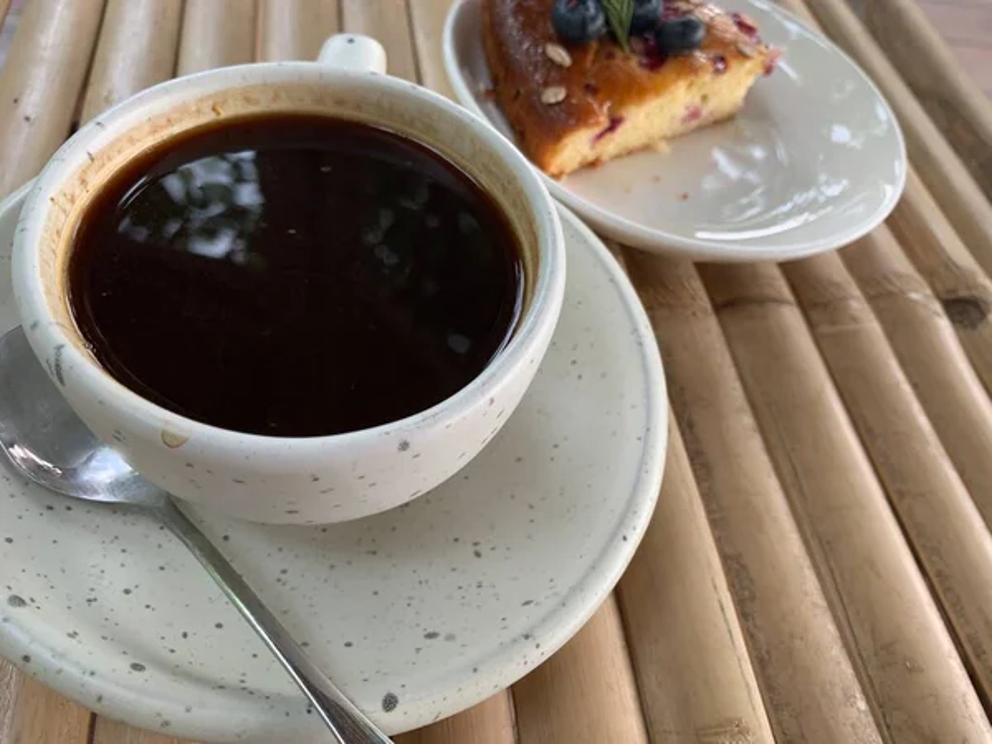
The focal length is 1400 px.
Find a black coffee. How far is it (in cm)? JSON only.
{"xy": [295, 276], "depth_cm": 28.4}
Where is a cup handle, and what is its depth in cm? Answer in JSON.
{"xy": [352, 53], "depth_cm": 33.4}
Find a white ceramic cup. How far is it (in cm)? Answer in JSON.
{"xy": [271, 457], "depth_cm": 24.1}
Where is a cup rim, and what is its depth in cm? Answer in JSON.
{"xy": [232, 438], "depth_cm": 24.1}
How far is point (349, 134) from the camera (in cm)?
30.7
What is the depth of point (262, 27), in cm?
43.9
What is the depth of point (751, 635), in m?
0.31
